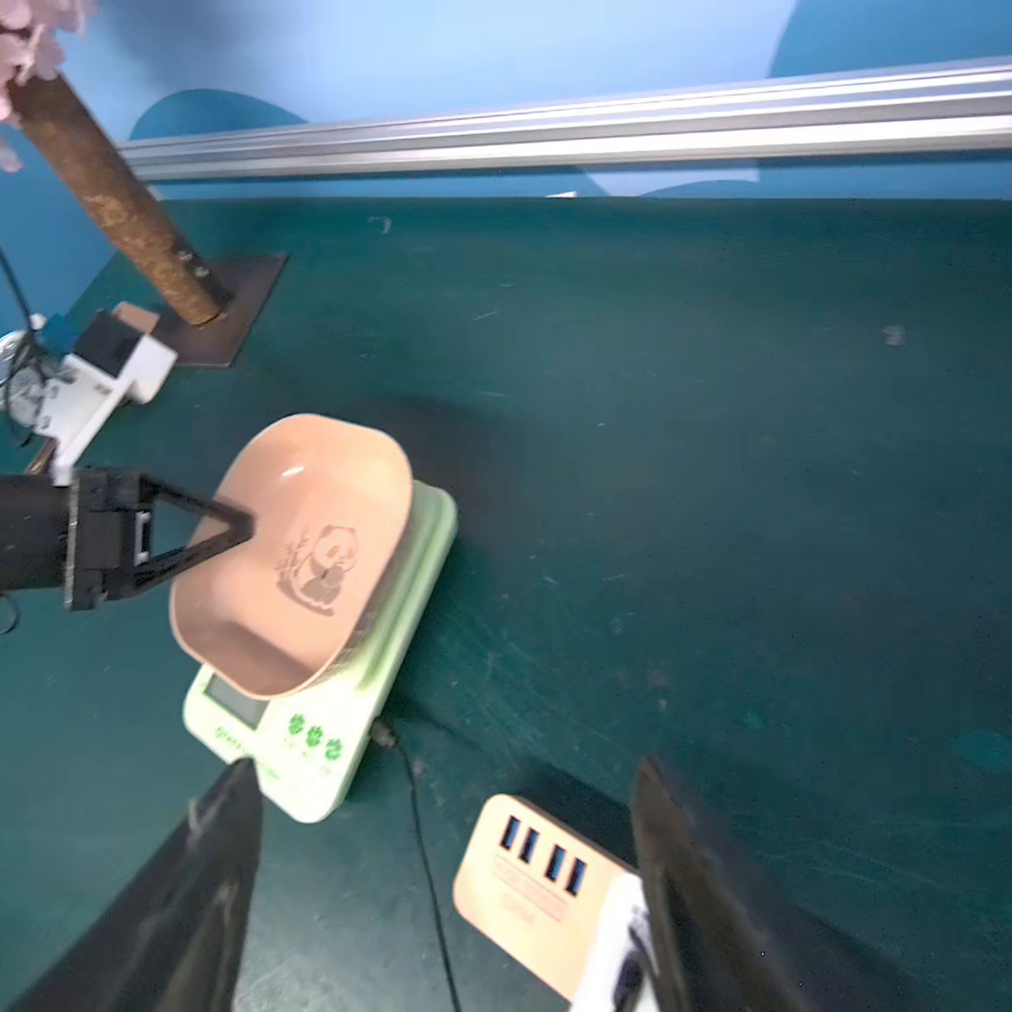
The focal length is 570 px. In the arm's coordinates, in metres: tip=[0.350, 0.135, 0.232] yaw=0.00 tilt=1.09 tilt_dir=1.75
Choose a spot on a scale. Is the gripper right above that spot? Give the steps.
Scale: pixel (302, 735)
Going straight down, the gripper lands at: (584, 856)
Gap right in the picture ≈ -0.145 m
Gap up in the picture ≈ 0.054 m
Picture right, in the arm's axes = (cos(yaw), sin(yaw)) = (cos(0.00), sin(0.00)) = (1.000, 0.000)
Picture up, in the arm's axes = (-sin(yaw), cos(yaw)) = (0.000, 1.000)
Move = gap right × picture right + gap up × picture up = -0.145 × (1.000, 0.000) + 0.054 × (0.000, 1.000) = (-0.145, 0.054) m
New position = tip + move = (0.350, 0.135) + (-0.145, 0.054) = (0.205, 0.189) m
Length of the move = √((-0.145)² + 0.054²) = 0.155 m
Lined up (within 0.02 m)? 0.155 ≥ 0.02, so no
